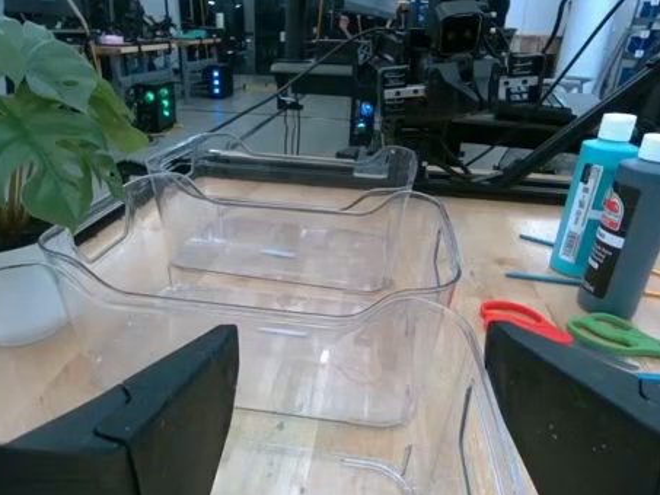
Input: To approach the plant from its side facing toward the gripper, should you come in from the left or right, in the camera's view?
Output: right
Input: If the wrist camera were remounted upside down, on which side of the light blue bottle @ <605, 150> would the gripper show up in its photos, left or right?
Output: right
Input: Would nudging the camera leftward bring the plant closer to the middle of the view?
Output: yes
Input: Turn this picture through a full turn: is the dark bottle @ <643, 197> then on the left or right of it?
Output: right
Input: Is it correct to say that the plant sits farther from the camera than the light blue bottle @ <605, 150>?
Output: no
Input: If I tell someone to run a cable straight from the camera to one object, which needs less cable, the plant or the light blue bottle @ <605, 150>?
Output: the plant
